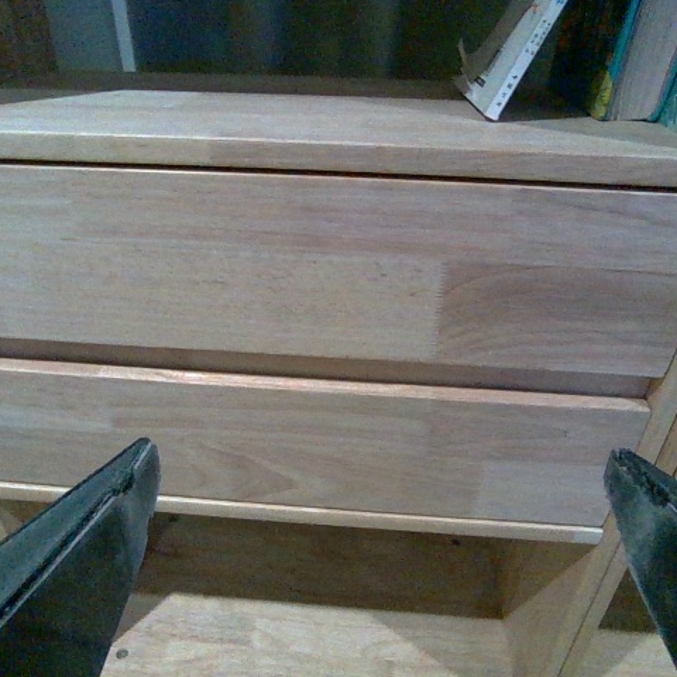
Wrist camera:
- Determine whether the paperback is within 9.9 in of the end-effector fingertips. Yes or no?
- no
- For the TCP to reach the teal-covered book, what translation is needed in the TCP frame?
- For the tool tip to get to the teal-covered book, move it 8.9 in right, 1.9 in up and 13.9 in forward.
